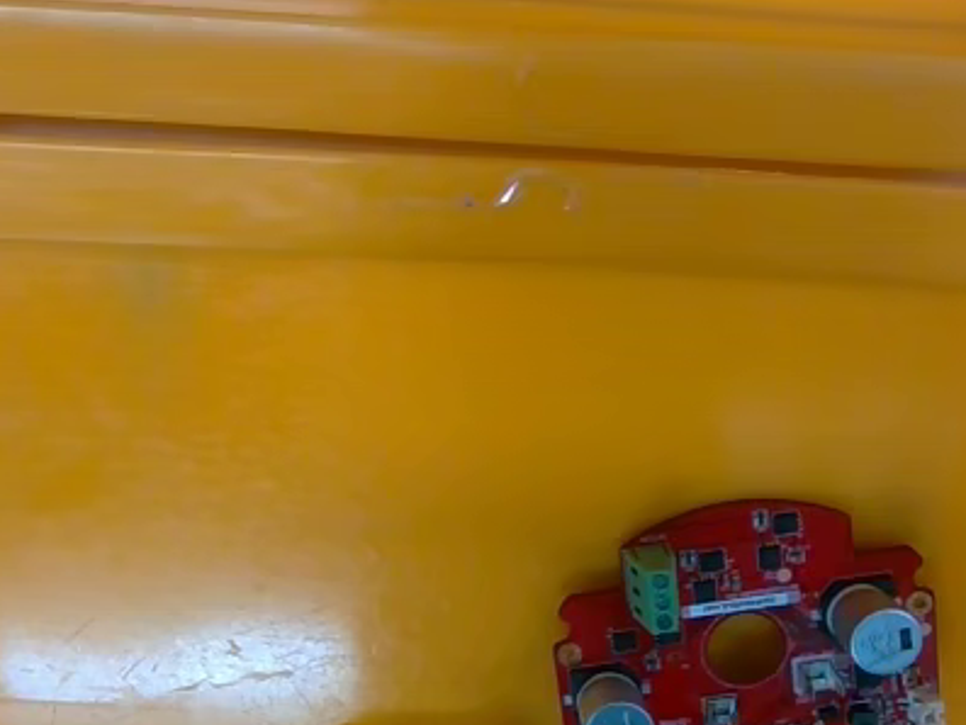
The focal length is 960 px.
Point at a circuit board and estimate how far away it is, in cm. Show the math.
Location: (736, 667)
Opposite edges: (560, 686), (935, 654)
Size in pixels = √((935 - 560)² + (686 - 654)²) = 376 px
Actual size ≈ 9.0 cm
Distance from the camera = focal length × actual size / size in pixels = 960 × 9.0 / 376 = 23.0 cm
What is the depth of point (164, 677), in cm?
24.2
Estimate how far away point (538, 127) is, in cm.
12.9
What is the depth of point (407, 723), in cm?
24.6
